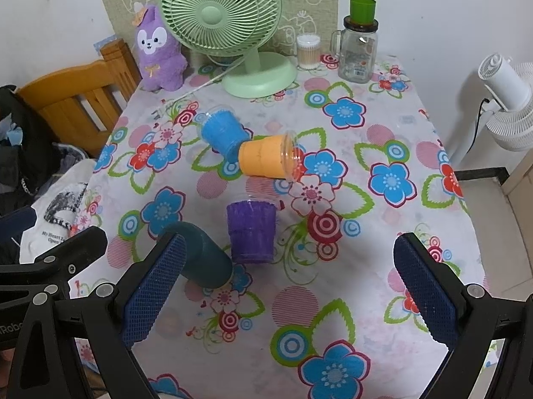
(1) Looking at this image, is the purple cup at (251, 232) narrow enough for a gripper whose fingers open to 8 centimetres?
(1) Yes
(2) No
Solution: (1)
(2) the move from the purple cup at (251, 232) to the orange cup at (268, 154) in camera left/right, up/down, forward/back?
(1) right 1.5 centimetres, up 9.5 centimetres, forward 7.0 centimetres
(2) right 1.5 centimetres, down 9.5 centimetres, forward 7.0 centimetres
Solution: (1)
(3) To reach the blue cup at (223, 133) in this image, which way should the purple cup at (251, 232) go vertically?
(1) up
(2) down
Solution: (1)
